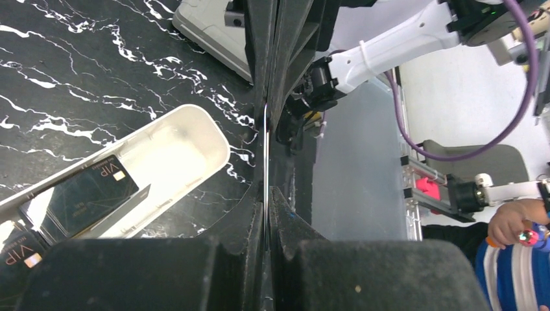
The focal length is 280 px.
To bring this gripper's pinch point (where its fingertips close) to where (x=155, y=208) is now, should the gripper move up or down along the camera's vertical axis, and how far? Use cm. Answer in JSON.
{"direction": "down", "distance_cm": 5.5}

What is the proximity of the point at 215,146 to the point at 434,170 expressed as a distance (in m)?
0.83

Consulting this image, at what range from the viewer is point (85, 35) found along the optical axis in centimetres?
41.2

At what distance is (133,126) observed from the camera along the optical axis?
0.42 meters

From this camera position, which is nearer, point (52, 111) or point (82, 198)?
point (82, 198)

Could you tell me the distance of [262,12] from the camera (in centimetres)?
14.7

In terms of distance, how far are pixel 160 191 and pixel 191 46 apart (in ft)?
0.92

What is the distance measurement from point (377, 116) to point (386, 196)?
258mm

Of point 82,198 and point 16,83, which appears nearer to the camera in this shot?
point 82,198

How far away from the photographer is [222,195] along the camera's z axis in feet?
1.57

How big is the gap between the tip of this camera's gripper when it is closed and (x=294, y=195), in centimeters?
43.3

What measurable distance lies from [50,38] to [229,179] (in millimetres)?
328

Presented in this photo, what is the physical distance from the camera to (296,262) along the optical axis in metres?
0.04

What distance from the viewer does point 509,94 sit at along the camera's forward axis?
6.553 ft

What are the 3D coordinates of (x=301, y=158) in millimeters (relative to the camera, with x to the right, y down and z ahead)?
(70, 0, 619)

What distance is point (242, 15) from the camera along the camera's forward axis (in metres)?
0.20

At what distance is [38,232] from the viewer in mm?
274

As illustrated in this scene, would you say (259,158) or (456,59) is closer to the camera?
(259,158)

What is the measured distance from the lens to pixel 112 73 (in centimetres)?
42.1

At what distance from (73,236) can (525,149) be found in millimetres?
2471

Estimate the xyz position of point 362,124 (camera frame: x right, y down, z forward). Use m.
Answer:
(0.270, -0.099, 0.812)

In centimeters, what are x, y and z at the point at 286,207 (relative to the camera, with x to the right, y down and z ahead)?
(0.7, 1.9, 10.8)

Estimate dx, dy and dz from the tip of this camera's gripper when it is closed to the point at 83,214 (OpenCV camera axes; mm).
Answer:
(-200, 43, 153)

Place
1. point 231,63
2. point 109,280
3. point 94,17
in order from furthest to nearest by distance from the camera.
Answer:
point 231,63, point 94,17, point 109,280

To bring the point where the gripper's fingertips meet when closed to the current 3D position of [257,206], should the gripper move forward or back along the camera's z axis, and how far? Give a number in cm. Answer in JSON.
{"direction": "back", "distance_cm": 4.0}

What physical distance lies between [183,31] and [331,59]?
0.886 feet

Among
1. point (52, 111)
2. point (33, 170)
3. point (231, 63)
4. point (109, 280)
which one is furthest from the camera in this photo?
point (231, 63)
